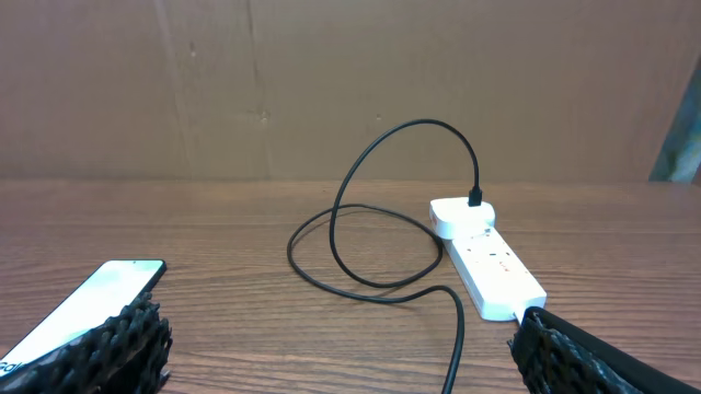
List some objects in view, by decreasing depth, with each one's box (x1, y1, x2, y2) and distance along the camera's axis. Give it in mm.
1. smartphone: [0, 260, 166, 376], 375 mm
2. white charger adapter: [430, 197, 547, 323], 334 mm

